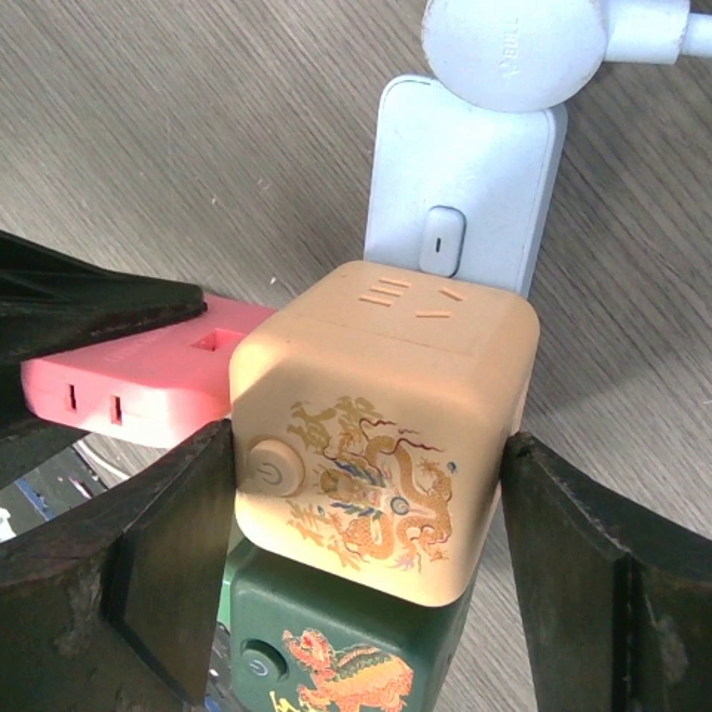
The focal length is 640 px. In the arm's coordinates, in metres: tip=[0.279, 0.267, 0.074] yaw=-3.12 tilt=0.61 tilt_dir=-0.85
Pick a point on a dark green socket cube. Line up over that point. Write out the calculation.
Dark green socket cube: at (343, 648)
Where the gripper would land: (372, 441)
Error right in the picture ≈ 0.000 m
Error up in the picture ≈ -0.050 m
Picture right, in the arm's axes = (cos(yaw), sin(yaw)) = (cos(-3.12), sin(-3.12)) = (-1.000, -0.022)
Picture up, in the arm's axes = (-sin(yaw), cos(yaw)) = (0.022, -1.000)
Move = error right × picture right + error up × picture up = 0.000 × (-1.000, -0.022) + (-0.050) × (0.022, -1.000) = (-0.001, 0.050) m
New position = tip + move = (0.279, 0.267) + (-0.001, 0.050) = (0.278, 0.317) m
Distance to move = √((-0.001)² + 0.050²) = 0.050 m
Lined up before the move (within 0.02 m)? 0.050 ≥ 0.02, so no
